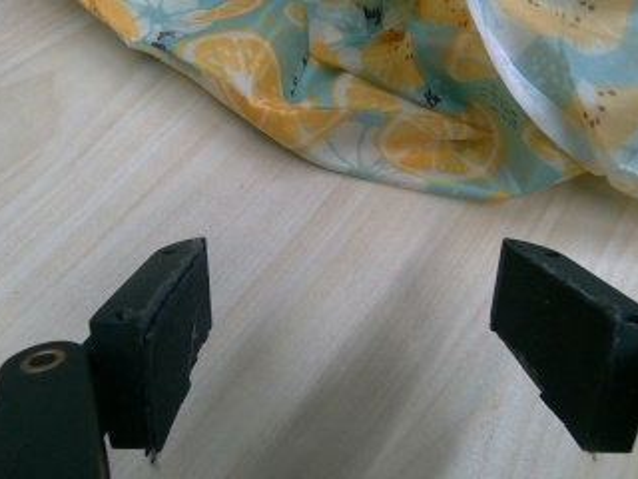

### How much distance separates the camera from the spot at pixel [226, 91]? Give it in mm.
138

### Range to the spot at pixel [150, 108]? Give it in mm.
153

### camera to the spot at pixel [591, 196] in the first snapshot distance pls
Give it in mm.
156

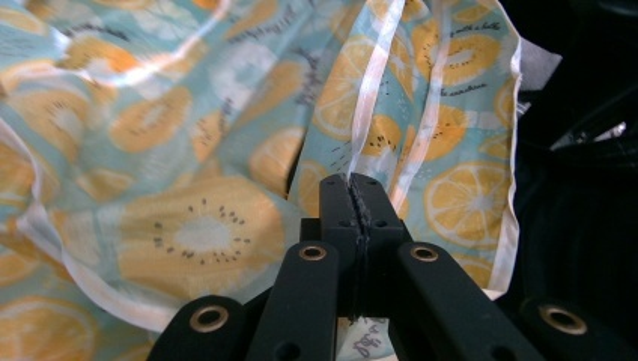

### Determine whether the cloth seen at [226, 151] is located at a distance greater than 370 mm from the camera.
no

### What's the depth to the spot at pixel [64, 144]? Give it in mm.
166

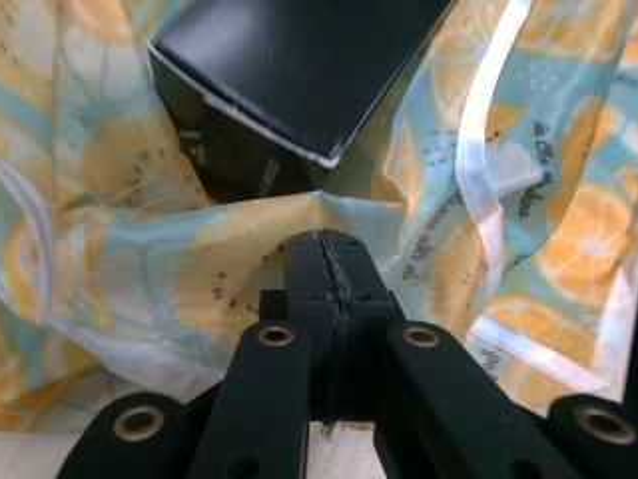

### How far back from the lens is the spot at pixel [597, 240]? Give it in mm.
164

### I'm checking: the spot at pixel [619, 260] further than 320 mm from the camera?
no

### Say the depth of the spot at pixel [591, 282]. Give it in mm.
158

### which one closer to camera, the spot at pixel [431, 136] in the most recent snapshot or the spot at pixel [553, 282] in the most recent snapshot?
spot at pixel [431, 136] in the most recent snapshot

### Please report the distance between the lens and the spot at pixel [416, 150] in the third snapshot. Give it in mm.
131

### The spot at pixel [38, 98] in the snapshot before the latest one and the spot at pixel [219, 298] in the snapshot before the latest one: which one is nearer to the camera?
spot at pixel [219, 298] in the snapshot before the latest one

